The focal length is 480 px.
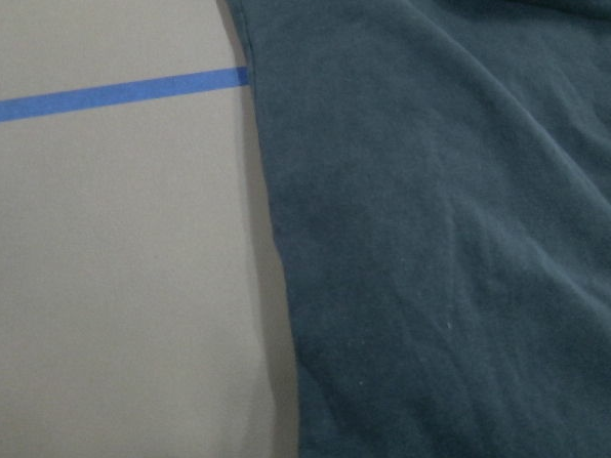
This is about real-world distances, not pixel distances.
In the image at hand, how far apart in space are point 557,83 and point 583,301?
0.107m

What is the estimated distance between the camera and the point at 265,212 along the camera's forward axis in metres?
0.191

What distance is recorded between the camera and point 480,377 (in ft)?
0.562

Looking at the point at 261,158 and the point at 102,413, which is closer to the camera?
the point at 102,413

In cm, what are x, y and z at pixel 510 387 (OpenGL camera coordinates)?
(7.5, -5.8, -17.3)

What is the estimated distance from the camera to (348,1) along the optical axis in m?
0.222

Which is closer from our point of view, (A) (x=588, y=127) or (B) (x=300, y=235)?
(B) (x=300, y=235)

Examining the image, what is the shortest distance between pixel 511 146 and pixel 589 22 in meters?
0.101

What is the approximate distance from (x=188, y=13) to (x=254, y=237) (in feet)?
0.374

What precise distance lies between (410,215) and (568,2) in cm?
15.6

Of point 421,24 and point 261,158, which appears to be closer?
point 261,158

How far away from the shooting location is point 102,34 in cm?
21.1

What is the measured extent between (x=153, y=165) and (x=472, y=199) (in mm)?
131

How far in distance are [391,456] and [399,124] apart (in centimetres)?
13.0

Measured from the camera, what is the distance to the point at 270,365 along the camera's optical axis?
0.170 meters

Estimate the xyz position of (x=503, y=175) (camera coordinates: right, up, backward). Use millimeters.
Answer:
(86, 23, -206)

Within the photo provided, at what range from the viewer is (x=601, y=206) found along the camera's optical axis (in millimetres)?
202

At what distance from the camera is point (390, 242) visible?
0.603 ft

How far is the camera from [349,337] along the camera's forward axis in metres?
0.172

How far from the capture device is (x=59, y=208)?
181 mm

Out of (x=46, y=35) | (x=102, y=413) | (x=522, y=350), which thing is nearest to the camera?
(x=102, y=413)

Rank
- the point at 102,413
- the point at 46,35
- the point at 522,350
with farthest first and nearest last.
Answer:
the point at 46,35 > the point at 522,350 > the point at 102,413

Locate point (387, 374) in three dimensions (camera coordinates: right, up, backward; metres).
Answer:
(0.029, -0.051, -0.168)
